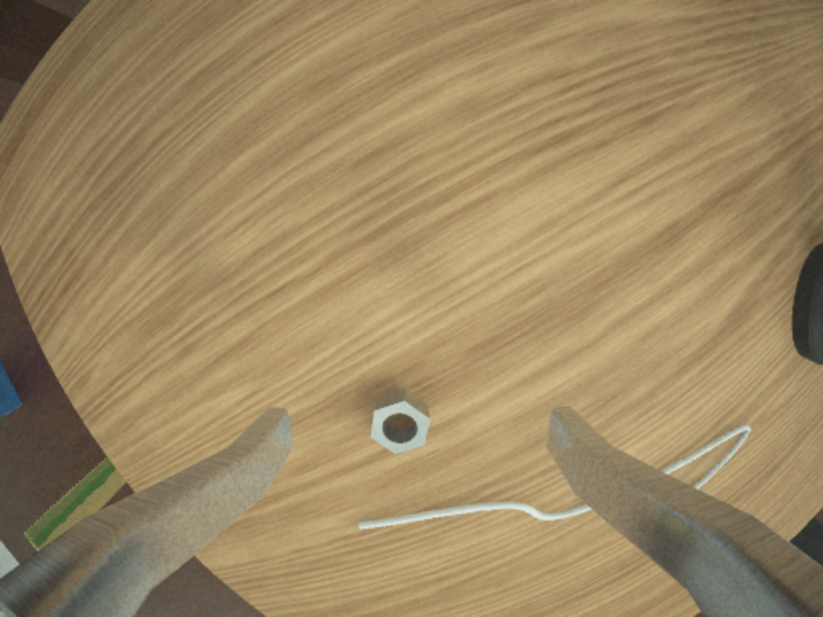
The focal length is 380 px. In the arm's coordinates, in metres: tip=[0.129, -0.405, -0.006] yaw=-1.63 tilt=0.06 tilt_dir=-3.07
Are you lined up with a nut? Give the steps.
Nut: pixel (396, 434)
Where the gripper would land: (418, 361)
Error right in the picture ≈ -0.012 m
Error up in the picture ≈ -0.037 m
Picture right, in the arm's axes = (cos(yaw), sin(yaw)) = (cos(-1.63), sin(-1.63)) = (-0.059, -0.998)
Picture up, in the arm's axes = (-sin(yaw), cos(yaw)) = (0.998, -0.059)
Move = error right × picture right + error up × picture up = -0.012 × (-0.059, -0.998) + (-0.037) × (0.998, -0.059) = (-0.036, 0.014) m
New position = tip + move = (0.129, -0.405) + (-0.036, 0.014) = (0.093, -0.391) m
Distance to move = √((-0.036)² + 0.014²) = 0.039 m
Lined up (within 0.02 m)? 0.039 ≥ 0.02, so no
